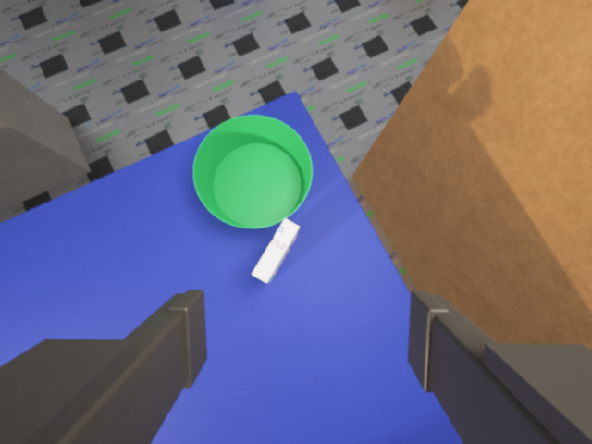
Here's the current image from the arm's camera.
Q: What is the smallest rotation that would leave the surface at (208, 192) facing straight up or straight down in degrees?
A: 80
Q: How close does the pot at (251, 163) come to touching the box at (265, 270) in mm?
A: 6
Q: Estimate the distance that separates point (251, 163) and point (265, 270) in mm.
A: 205
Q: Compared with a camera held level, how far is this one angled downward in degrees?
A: 80
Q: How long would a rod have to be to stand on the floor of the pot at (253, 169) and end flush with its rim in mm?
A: 67
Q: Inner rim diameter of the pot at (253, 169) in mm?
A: 160
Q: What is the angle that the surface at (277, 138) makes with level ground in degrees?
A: 80
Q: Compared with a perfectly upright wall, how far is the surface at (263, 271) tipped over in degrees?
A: 90
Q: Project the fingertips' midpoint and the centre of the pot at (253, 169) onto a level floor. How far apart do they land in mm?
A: 170
